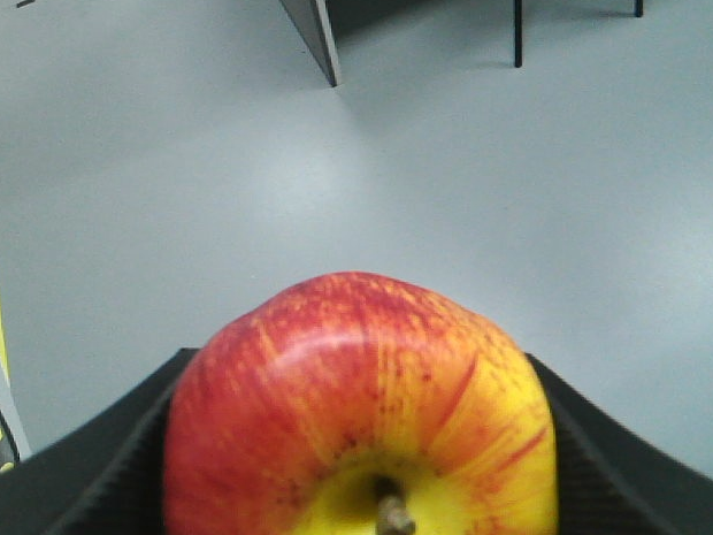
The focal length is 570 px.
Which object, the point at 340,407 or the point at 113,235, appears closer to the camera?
the point at 340,407

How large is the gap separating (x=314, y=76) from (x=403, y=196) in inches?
18.76

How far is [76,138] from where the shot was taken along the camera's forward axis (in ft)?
5.31

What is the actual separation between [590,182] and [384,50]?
67.8 cm

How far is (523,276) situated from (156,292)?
0.85 metres

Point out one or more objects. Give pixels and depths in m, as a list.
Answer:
- apple [360, 395]: 0.090 m

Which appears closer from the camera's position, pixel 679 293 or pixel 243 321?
pixel 243 321

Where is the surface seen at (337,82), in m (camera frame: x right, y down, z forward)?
(-0.051, -0.510, 1.553)

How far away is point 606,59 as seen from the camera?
1.45 m

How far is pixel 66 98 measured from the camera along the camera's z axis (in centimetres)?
169.3

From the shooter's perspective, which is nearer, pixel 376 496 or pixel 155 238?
pixel 376 496

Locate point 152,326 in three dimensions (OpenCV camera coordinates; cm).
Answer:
(-47.4, 13.6, 133.9)

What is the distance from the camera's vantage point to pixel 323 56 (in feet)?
4.97

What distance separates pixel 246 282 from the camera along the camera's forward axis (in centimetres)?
135.0

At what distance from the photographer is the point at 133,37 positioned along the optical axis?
5.771 ft

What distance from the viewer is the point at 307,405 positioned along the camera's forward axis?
0.292 ft

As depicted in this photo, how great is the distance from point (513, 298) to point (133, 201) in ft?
3.23

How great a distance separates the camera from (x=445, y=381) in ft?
0.30
